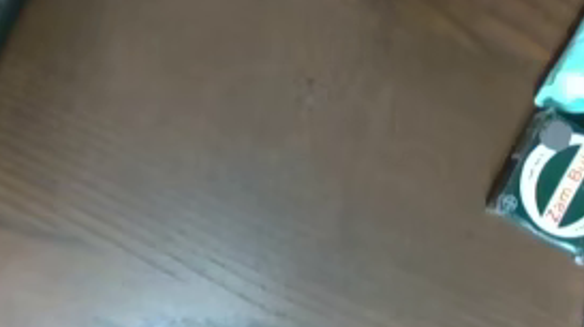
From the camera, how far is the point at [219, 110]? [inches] 15 in
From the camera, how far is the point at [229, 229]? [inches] 15 in
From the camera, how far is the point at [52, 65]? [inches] 16 in
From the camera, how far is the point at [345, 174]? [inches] 15 in
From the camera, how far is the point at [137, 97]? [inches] 16 in
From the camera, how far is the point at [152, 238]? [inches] 16 in
